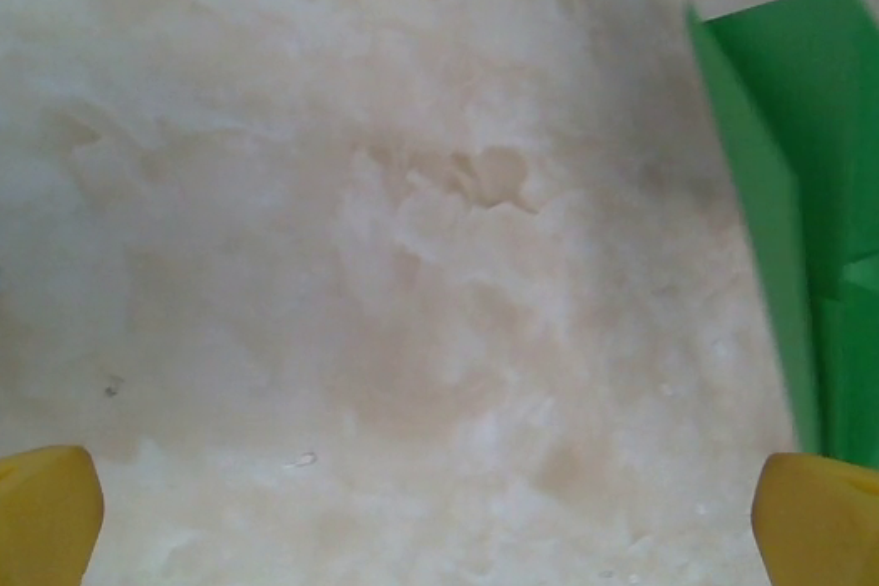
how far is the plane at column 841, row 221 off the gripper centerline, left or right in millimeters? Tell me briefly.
Looks like 135 mm to the right.
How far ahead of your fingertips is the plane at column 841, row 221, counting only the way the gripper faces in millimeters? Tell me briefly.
About 125 mm along the axis.
